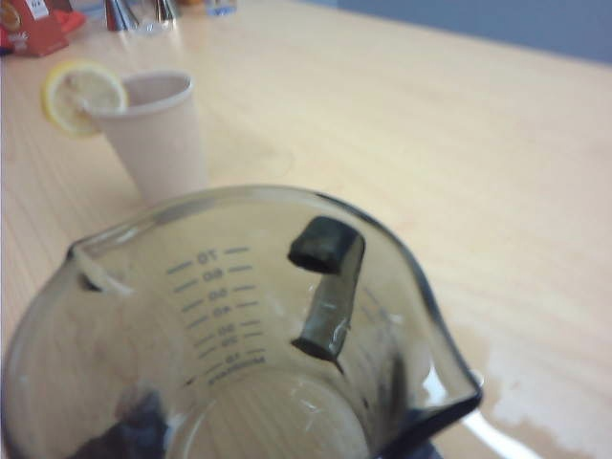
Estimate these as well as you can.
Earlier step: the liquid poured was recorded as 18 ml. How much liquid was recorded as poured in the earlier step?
18 ml
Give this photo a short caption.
Tinted measuring cup and lemon-garnished cup
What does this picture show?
A transparent, dark-tinted measuring cup is in the foreground on a light wooden table, with a pale cup that has a lemon slice on its rim behind it.
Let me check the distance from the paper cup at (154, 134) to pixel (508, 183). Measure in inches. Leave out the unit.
10.7
